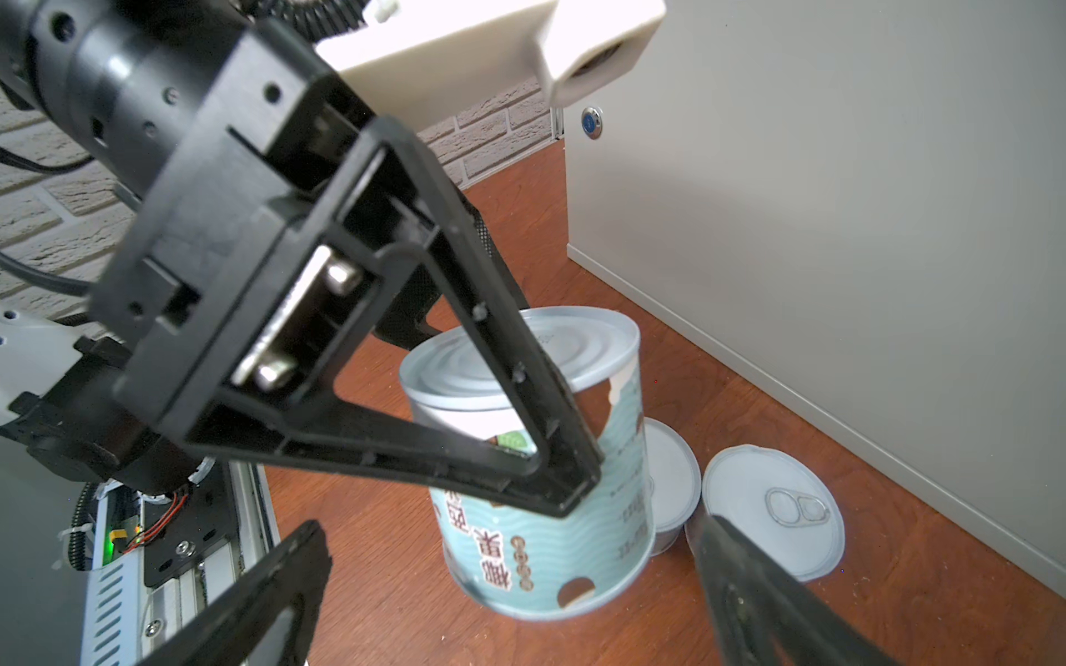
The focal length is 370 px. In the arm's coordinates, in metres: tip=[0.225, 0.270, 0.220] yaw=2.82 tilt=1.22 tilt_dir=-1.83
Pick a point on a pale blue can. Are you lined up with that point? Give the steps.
Pale blue can: pixel (567, 552)
Spot straight below the gripper: (506, 538)
Offset right in the picture ≈ 0.015 m
Offset up in the picture ≈ -0.003 m
Picture right, in the arm's axes = (cos(yaw), sin(yaw)) = (cos(2.82), sin(2.82)) = (-0.949, 0.316)
Picture up, in the arm's axes = (-sin(yaw), cos(yaw)) = (-0.316, -0.949)
Move = offset right * picture right + offset up * picture up = 0.015 * (-0.949, 0.316) + (-0.003) * (-0.316, -0.949) = (-0.013, 0.008) m
Goal = tip + move = (0.225, 0.270) + (-0.013, 0.008) = (0.212, 0.278) m
Distance to move = sqrt((-0.013)^2 + 0.008^2) = 0.015 m
Lined up (within 0.02 m)? 0.015 < 0.02, so yes
